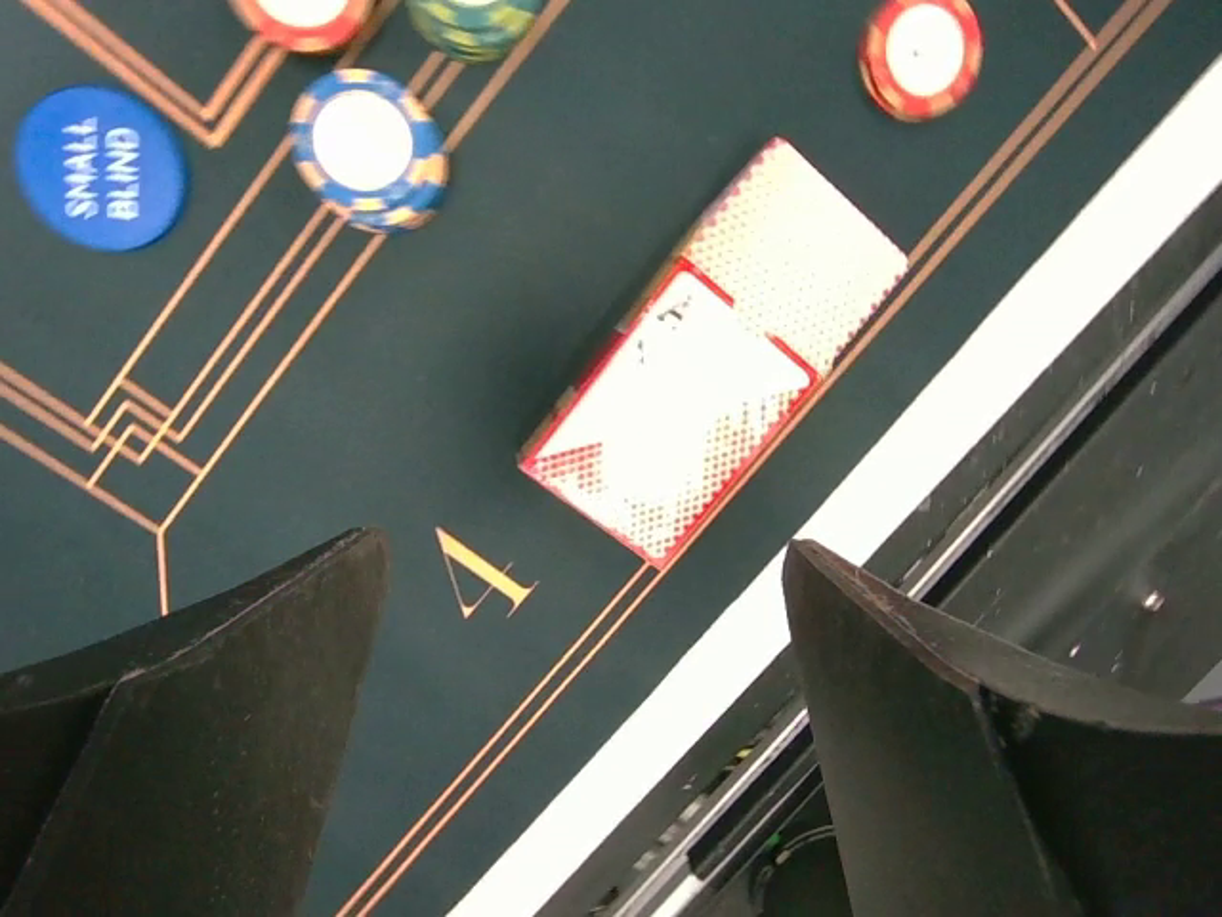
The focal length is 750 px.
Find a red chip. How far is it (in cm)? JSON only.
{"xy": [921, 54], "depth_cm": 25.1}
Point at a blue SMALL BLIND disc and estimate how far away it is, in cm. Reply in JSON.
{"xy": [100, 167], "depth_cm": 23.3}
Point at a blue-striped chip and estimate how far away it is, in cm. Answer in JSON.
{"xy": [367, 148], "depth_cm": 22.3}
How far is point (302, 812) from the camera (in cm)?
11.2
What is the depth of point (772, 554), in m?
0.303
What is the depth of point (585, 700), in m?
0.309
